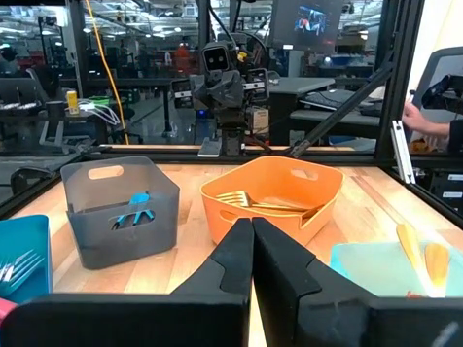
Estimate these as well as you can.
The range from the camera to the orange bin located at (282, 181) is 21 in.
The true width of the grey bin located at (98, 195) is 5 in.
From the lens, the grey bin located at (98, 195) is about 21 in away.
